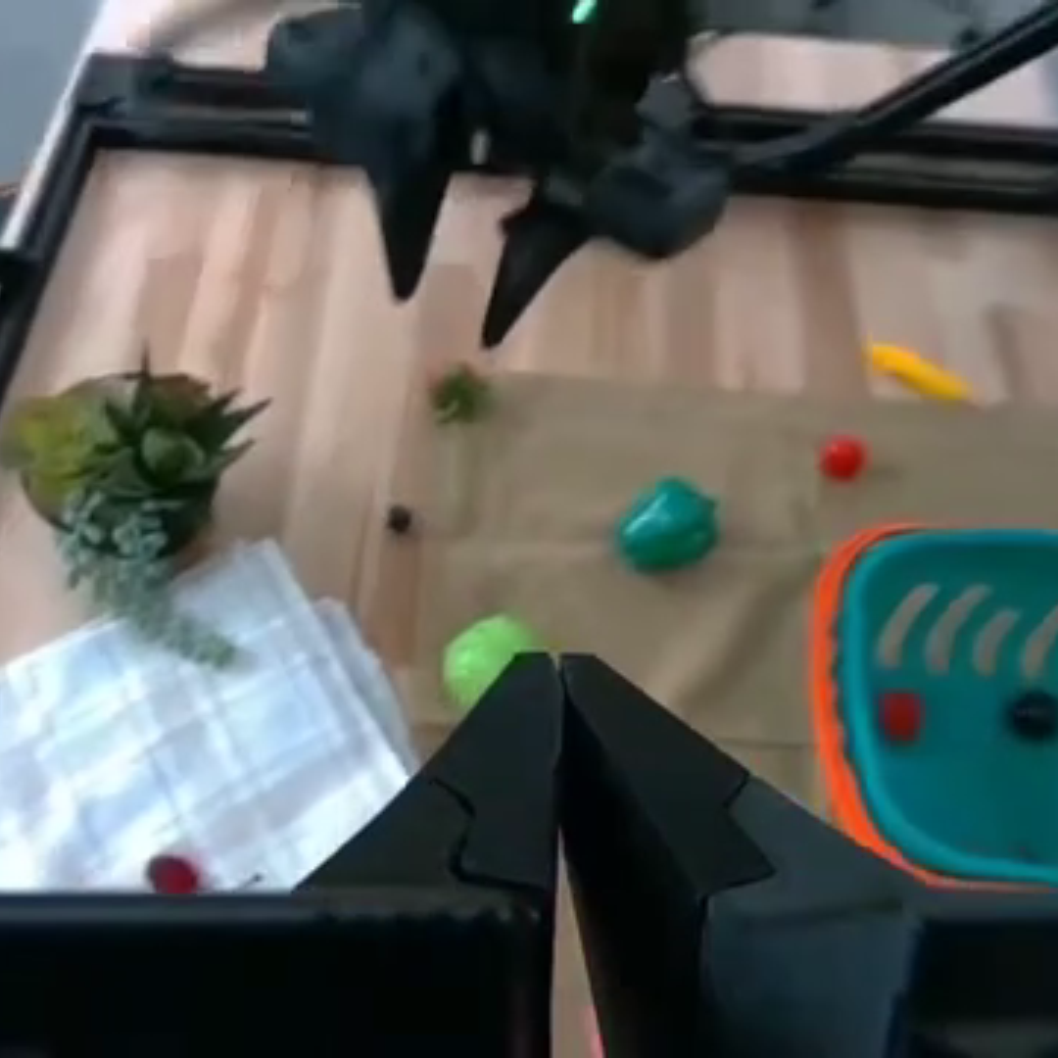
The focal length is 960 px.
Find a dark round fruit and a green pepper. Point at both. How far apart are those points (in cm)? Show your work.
Dark round fruit: pixel (1038, 709), depth: about 49.9 cm
Green pepper: pixel (671, 530), depth: about 51.1 cm
Offset across the image: about 21.5 cm
Depth offset = 51.1 - 49.9 = 1.2 cm
Total distance = sqrt(offset across the image^2 + depth offset^2) = sqrt(21.5^2 + 1.2^2) = 21.5 cm
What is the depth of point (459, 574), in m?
0.535
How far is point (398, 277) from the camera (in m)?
0.410
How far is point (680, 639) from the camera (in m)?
0.519
